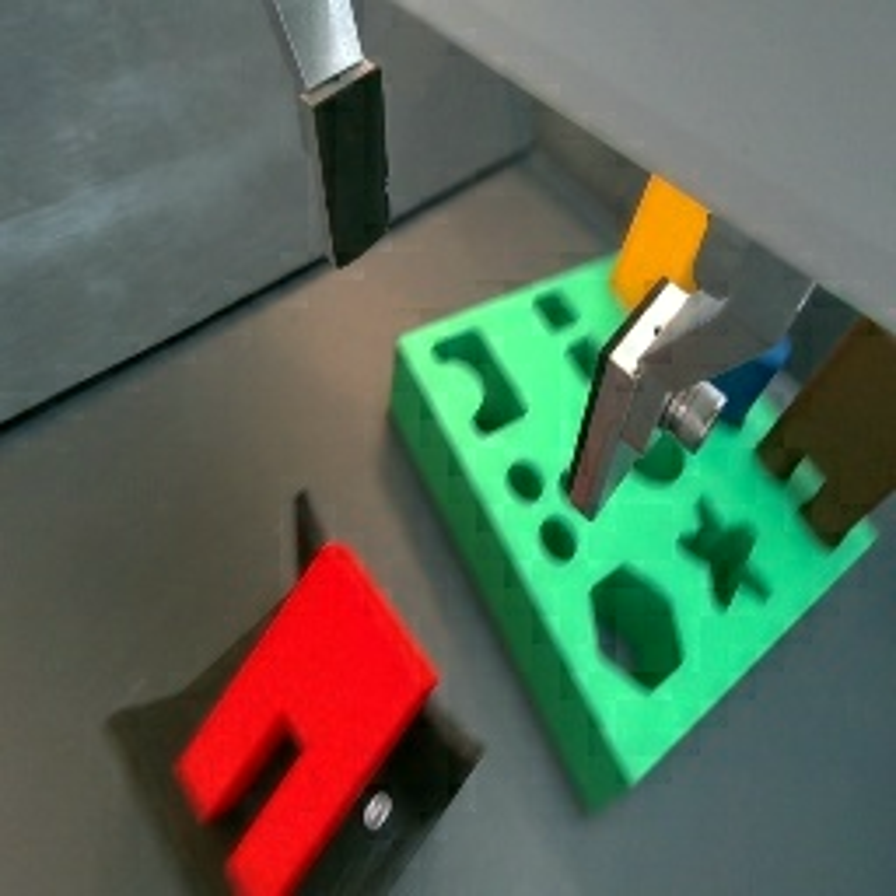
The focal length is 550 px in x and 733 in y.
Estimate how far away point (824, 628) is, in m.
0.369
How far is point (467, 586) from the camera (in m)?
0.334
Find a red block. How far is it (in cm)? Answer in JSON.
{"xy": [337, 673], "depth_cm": 22.3}
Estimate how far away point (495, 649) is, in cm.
31.9
